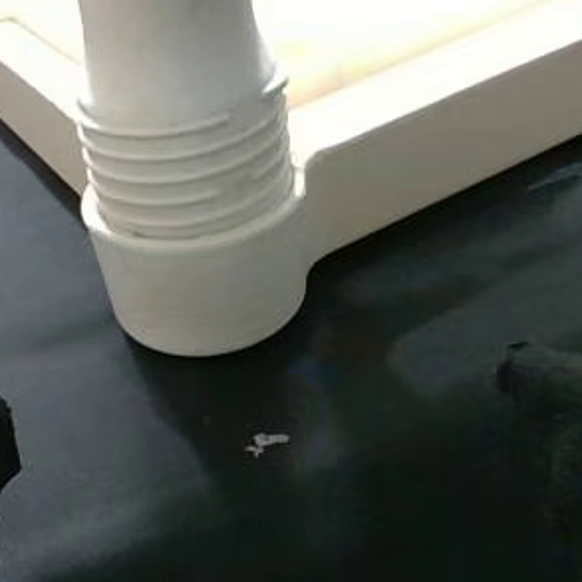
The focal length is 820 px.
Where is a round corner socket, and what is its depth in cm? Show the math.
Position in the image: (213, 294)
Endpoints: (104, 275), (308, 262)
Apparent span = sqrt((308 - 104)^2 + (275 - 262)^2) = 204 px
Actual span: about 4.8 cm
Depth = focal length * actual span / apparent span = 820 * 4.8 / 204 = 19.3 cm
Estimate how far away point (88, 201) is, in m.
0.193
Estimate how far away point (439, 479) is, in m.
0.165
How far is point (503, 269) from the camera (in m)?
0.203
